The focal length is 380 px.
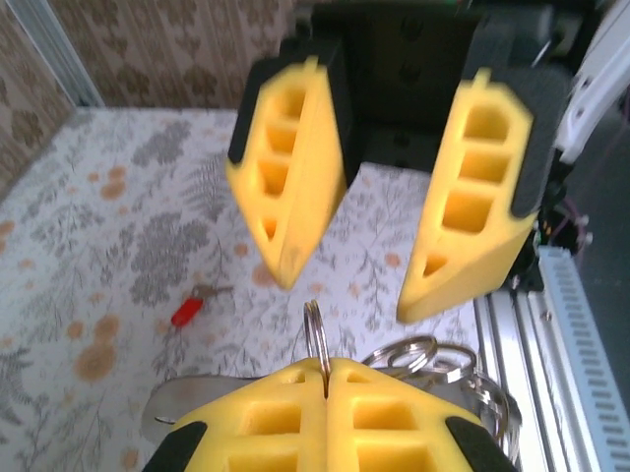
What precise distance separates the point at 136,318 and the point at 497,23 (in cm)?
48.0

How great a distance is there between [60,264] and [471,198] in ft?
1.909

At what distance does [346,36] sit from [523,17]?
0.170 feet

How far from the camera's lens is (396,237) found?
52.1 cm

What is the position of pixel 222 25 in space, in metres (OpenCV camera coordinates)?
(-0.165, -0.365, 0.656)

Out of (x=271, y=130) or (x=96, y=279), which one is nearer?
(x=271, y=130)

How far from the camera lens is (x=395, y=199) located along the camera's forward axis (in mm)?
563

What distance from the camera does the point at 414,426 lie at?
0.210ft

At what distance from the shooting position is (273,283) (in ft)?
1.600

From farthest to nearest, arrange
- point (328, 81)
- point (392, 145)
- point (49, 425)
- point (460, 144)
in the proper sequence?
point (49, 425), point (392, 145), point (328, 81), point (460, 144)

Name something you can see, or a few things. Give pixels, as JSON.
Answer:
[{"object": "keyring", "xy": [317, 332]}]

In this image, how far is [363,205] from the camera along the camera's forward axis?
1.835ft

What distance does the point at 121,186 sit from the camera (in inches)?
24.05

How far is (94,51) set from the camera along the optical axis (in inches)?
28.55

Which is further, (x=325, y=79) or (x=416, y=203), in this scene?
(x=416, y=203)

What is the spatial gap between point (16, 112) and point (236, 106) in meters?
0.384

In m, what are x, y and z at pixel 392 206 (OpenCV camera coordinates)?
(0.107, -0.043, 0.554)

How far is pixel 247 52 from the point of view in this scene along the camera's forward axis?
0.690 metres
